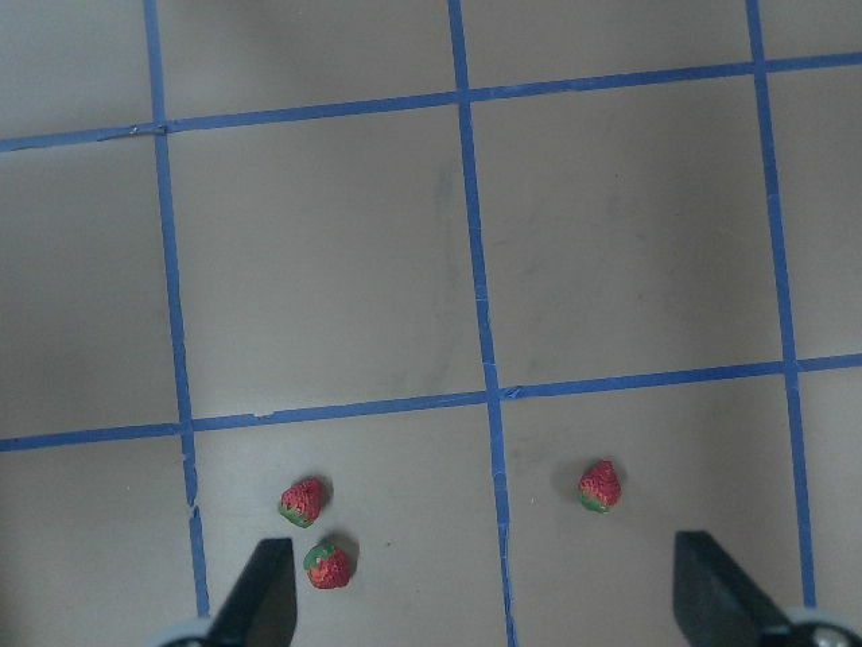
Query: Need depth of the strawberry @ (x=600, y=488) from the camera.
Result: 18.4 in
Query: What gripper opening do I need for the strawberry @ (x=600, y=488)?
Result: 1.2 in
